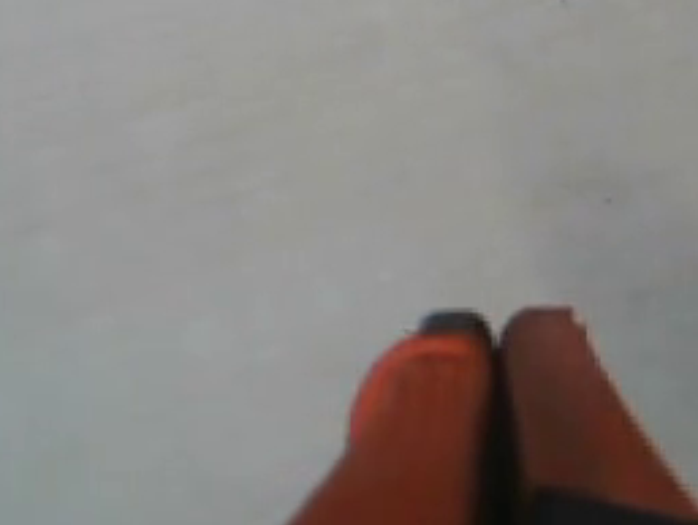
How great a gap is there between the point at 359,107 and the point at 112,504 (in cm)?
9.1

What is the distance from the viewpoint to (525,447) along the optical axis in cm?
9.4

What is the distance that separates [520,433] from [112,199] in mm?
193

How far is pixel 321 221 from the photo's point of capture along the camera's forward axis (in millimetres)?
281

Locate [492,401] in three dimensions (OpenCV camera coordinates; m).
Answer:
(0.011, 0.010, 0.101)

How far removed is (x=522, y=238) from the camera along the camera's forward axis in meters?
0.284

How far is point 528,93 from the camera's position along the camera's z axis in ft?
0.934

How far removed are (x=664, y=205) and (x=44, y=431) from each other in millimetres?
134

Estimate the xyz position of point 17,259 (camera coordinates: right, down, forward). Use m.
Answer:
(-0.065, -0.001, 0.277)

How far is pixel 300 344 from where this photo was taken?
28.1cm

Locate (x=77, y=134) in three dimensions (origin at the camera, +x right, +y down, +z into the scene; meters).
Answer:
(-0.055, -0.026, 0.278)

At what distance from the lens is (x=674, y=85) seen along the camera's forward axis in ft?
0.941

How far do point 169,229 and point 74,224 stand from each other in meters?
0.019

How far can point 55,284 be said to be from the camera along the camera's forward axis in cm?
27.8

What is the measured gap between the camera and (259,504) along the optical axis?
28.0 cm

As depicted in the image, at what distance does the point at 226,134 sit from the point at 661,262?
0.316 ft

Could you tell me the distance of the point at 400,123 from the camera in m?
0.283
